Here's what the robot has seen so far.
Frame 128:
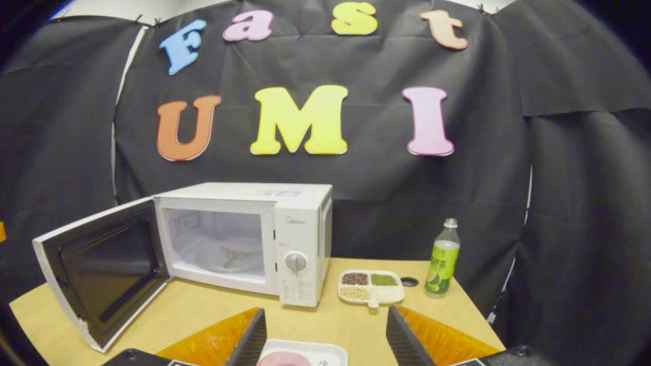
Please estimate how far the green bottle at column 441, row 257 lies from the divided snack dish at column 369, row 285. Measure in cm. 20.2
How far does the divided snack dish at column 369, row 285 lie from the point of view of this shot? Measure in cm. 56.5
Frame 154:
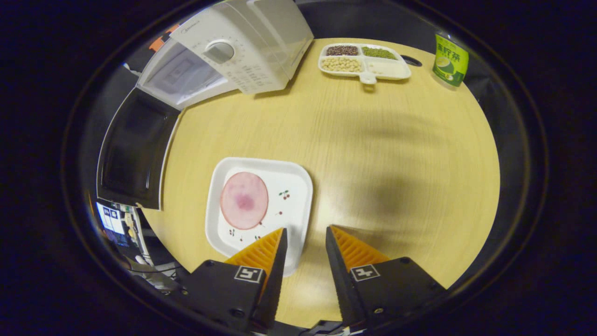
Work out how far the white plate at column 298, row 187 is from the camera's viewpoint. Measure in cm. 17.0
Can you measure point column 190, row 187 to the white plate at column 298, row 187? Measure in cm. 23.6
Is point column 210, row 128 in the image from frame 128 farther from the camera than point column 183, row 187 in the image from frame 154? Yes
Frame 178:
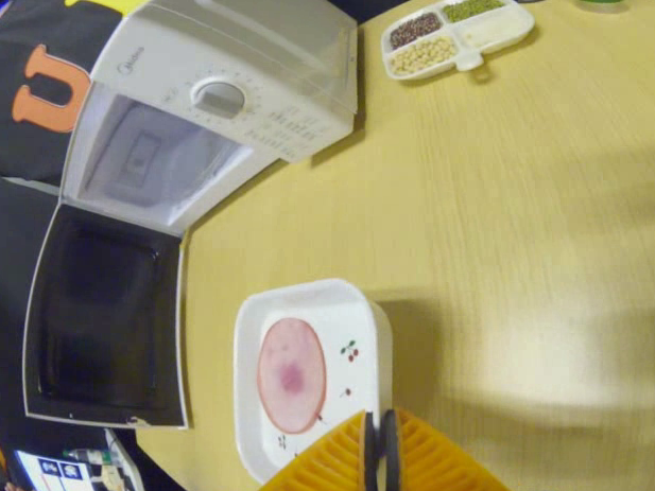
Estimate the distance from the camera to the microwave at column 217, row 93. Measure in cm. 23.3
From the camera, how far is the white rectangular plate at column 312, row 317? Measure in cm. 20.9
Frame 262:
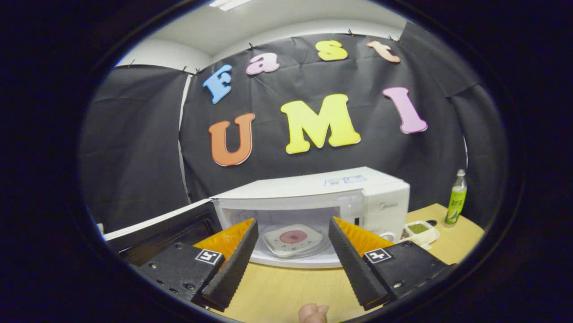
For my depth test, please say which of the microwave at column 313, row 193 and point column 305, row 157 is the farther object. point column 305, row 157
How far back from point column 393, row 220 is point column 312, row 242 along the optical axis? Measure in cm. 17.6
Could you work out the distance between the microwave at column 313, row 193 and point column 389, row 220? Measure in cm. 15.7
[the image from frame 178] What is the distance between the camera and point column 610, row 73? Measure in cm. 15.0
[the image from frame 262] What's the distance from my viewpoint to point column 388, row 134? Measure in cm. 52.5
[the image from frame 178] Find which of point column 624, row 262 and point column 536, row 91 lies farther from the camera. point column 536, row 91
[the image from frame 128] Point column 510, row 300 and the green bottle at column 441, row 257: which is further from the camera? point column 510, row 300
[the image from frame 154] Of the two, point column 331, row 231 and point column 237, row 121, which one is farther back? point column 237, row 121
